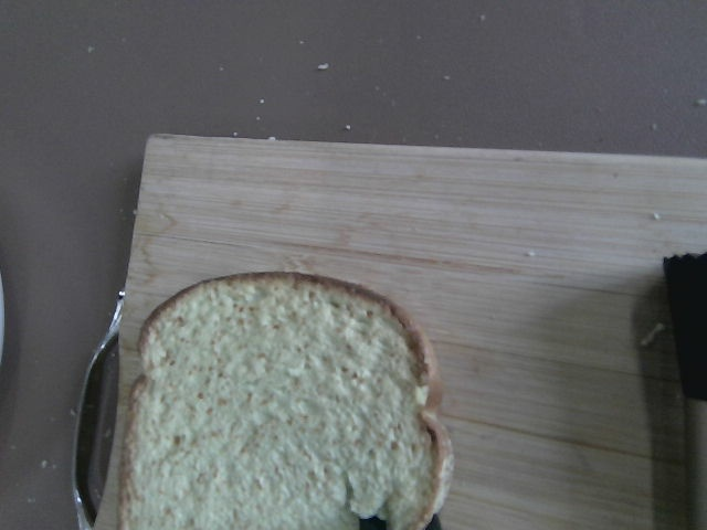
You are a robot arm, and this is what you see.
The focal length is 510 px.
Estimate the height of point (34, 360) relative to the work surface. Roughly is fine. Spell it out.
Zero millimetres.
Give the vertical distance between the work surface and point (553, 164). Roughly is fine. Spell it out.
Sixteen millimetres.
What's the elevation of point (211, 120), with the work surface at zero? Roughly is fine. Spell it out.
Zero millimetres.
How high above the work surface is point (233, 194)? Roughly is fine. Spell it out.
Sixteen millimetres.
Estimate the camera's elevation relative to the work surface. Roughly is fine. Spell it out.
One hundred eighty-six millimetres.
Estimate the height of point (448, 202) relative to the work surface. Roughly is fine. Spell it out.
Sixteen millimetres.
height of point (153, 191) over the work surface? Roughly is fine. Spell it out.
Seventeen millimetres.
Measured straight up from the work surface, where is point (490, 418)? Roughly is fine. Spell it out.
Sixteen millimetres.
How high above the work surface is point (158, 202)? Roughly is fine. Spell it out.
Seventeen millimetres.
